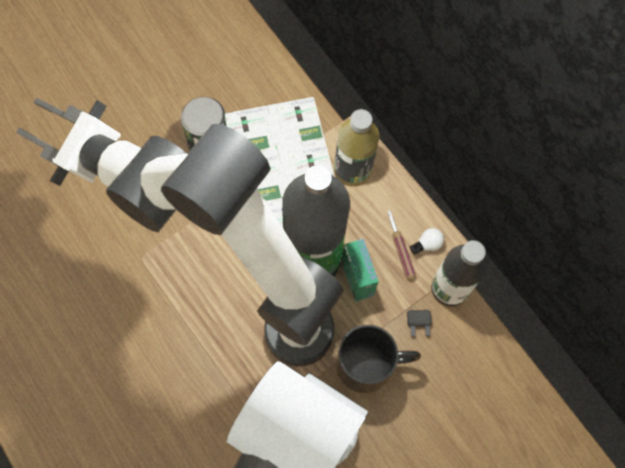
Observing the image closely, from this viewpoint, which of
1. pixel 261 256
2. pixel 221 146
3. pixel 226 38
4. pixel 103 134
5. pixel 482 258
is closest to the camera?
pixel 221 146

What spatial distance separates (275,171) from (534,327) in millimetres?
973

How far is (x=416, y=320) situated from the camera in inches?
47.65

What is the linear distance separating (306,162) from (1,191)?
0.484m

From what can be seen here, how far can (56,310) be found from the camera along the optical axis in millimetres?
1216

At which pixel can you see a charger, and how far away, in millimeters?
(419, 320), 1210 millimeters

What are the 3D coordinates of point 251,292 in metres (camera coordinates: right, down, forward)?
(-0.093, 0.088, 1.231)

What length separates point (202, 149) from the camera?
0.809 meters

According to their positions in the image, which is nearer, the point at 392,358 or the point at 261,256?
the point at 261,256

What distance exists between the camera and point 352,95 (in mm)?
2191

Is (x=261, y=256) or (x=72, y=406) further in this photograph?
(x=72, y=406)

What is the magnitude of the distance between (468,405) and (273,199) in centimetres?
42.8

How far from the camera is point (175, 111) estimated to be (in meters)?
1.337

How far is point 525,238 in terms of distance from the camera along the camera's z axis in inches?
71.11

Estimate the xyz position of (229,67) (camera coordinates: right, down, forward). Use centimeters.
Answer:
(-14.1, -28.1, 136.9)

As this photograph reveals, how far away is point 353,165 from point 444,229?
0.603 feet

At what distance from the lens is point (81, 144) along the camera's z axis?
100.6 centimetres

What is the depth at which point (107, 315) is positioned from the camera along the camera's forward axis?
47.84 inches
